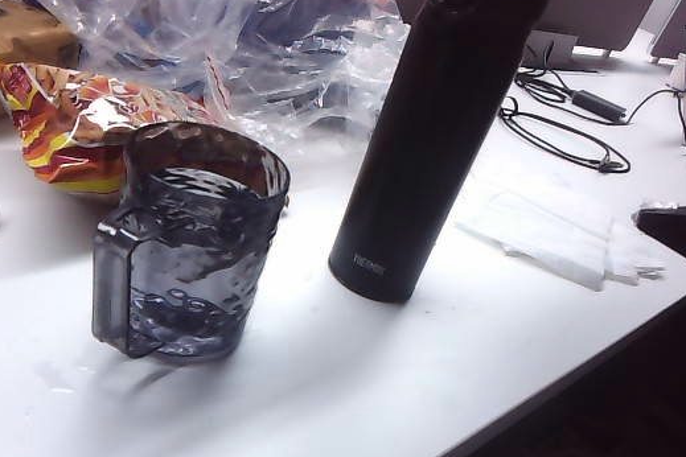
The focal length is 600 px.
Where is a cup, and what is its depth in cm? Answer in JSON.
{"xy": [181, 248], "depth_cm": 26.0}
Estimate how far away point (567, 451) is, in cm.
116.7
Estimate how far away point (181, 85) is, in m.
0.52
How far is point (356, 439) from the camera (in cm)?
29.5
